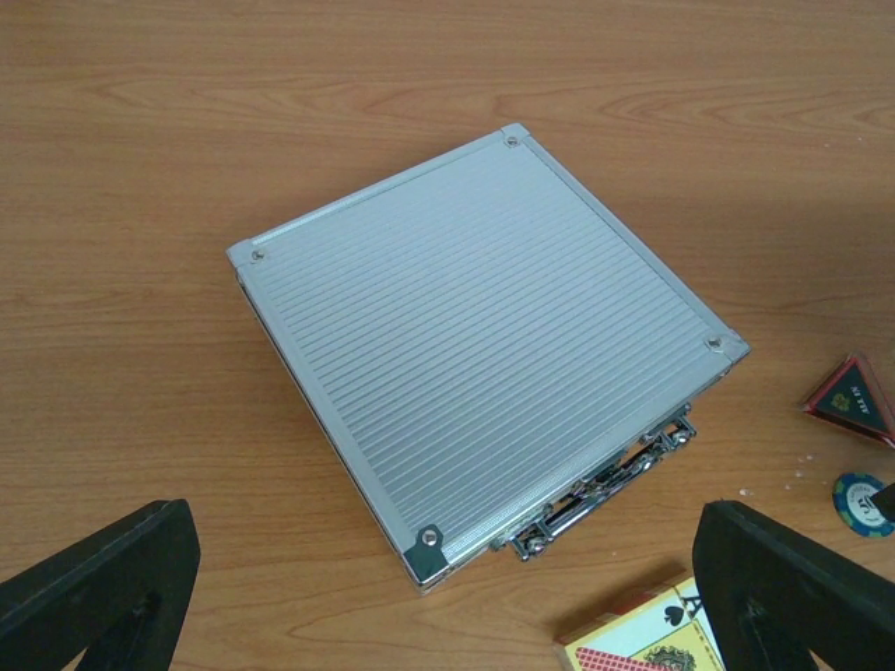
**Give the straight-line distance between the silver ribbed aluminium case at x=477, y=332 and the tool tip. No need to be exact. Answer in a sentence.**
The separation between the fingertips and the silver ribbed aluminium case measures 185 millimeters.

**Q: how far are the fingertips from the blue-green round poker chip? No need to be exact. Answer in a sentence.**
The gap between the jaw tips and the blue-green round poker chip is about 361 millimeters.

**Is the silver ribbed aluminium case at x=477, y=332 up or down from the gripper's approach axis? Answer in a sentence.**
In the end effector's frame, the vertical direction toward the silver ribbed aluminium case at x=477, y=332 is down.

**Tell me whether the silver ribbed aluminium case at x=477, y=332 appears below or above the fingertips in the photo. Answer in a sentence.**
The silver ribbed aluminium case at x=477, y=332 appears above the fingertips in the photo.

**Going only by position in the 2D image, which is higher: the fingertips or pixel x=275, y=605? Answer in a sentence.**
In the 2D image, the fingertips appear higher than pixel x=275, y=605.

